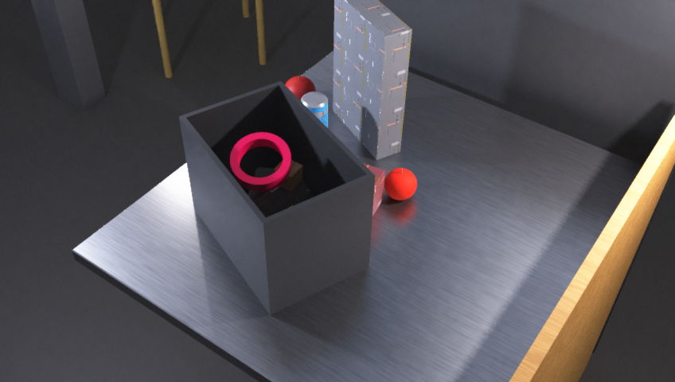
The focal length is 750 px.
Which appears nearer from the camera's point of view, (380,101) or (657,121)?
(380,101)

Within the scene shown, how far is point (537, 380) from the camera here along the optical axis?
966 mm

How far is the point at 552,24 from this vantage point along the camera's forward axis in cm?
156.2

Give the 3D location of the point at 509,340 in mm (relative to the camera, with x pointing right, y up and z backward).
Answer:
(281, -243, -1219)

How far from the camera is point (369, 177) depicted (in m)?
1.172

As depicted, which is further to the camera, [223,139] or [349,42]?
[349,42]

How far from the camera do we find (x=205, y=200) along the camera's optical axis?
1332 mm

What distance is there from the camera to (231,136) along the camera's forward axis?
4.457 feet

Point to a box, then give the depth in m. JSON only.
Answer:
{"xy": [371, 73], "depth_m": 1.430}

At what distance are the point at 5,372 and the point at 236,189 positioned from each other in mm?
1205

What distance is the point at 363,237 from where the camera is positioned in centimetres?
126.2

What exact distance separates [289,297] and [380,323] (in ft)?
0.515

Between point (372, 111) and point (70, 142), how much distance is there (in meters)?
1.566

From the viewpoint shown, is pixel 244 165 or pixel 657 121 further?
pixel 657 121

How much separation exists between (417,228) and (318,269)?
0.244m

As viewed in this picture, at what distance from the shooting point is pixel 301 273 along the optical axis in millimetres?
1224

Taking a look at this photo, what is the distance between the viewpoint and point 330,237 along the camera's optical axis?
121.0 cm

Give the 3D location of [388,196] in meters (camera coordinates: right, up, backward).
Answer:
(0.099, -0.010, -1.460)
